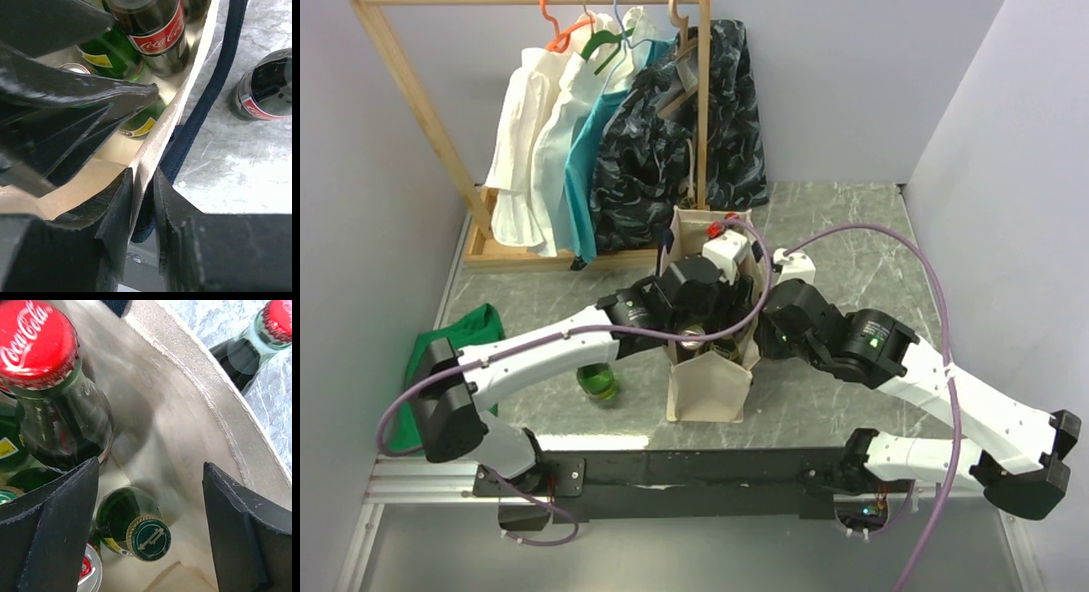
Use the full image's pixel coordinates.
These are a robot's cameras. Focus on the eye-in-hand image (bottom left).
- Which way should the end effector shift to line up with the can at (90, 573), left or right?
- Left.
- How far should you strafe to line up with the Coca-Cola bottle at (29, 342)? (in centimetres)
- Left 3.2 cm.
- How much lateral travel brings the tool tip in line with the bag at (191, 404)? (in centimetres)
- Right 2.2 cm.
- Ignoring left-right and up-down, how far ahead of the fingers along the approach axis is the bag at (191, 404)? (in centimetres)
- 2.5 cm.
